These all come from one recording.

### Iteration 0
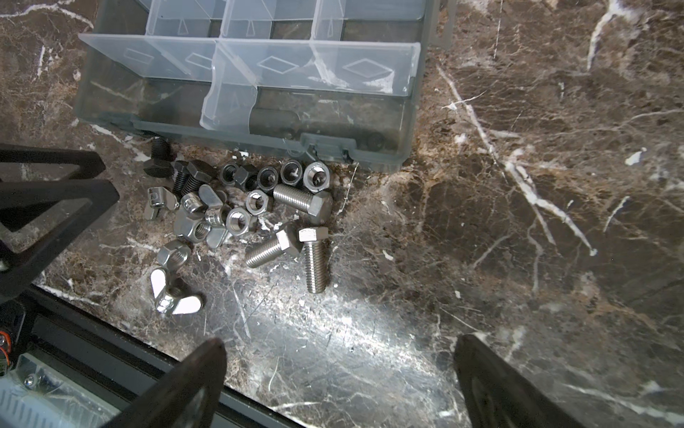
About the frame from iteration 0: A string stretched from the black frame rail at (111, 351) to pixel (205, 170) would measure 0.20 m.
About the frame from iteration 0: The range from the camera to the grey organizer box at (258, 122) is 0.23 m.

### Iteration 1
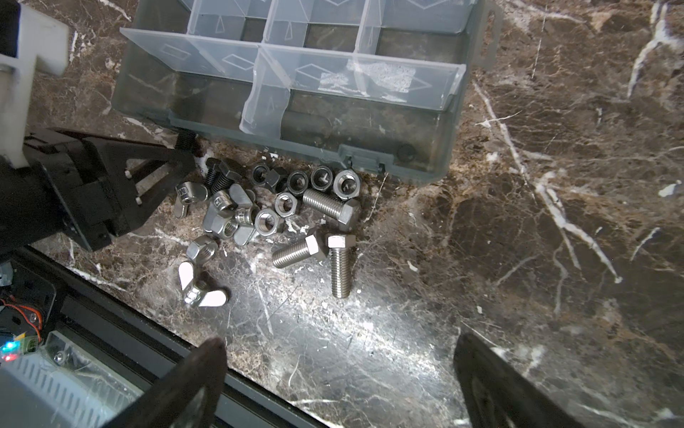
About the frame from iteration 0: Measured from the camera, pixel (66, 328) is 0.26 m away.
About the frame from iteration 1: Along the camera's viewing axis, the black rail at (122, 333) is 0.25 m out.
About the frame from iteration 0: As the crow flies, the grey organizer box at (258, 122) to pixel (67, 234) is 0.16 m.
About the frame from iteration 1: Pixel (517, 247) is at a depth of 0.18 m.
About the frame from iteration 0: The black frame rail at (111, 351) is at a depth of 0.24 m.
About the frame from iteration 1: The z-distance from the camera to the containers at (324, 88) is 0.22 m.
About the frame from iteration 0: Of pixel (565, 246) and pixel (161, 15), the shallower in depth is pixel (565, 246).
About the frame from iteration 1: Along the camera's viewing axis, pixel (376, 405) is 0.20 m out.
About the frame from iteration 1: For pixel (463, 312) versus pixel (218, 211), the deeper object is pixel (218, 211).
